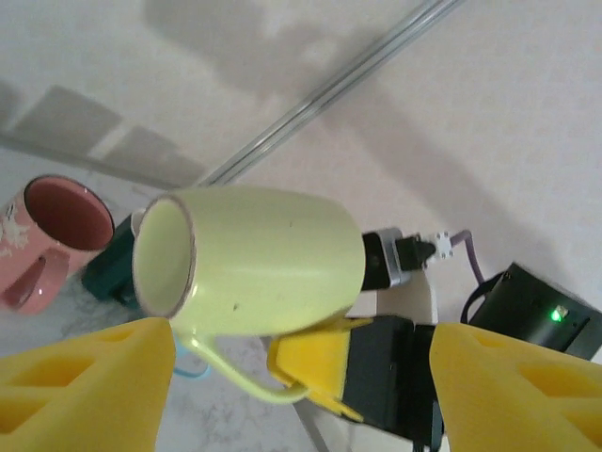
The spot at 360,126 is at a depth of 768 mm.
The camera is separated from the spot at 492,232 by 648 mm.
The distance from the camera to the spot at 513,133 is 651 mm.
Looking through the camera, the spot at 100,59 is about 476 mm away.
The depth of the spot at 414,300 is 253 mm.
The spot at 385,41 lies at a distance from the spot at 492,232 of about 425 mm.
